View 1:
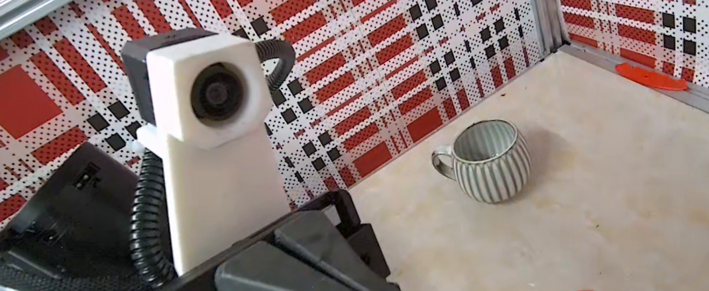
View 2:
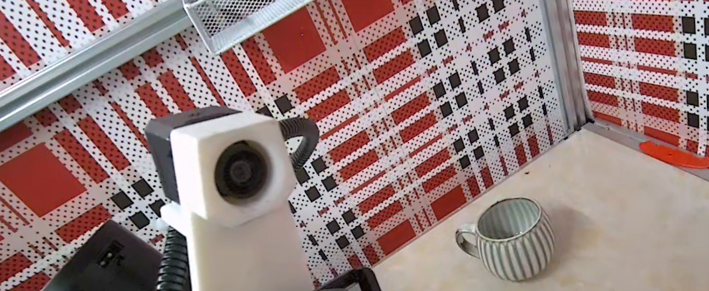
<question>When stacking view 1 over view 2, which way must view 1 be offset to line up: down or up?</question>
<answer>Down</answer>
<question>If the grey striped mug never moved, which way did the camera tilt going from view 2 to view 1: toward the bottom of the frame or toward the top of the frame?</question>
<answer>Toward the bottom of the frame</answer>
